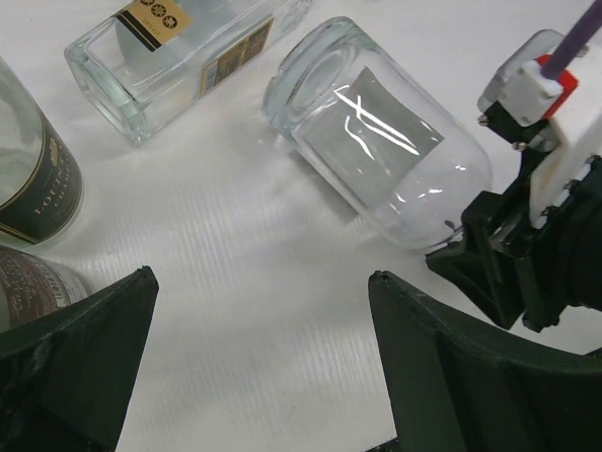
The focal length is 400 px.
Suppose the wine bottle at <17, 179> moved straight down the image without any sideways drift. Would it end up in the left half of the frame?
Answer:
yes
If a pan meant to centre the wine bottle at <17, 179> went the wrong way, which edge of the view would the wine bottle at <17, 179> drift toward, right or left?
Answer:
left
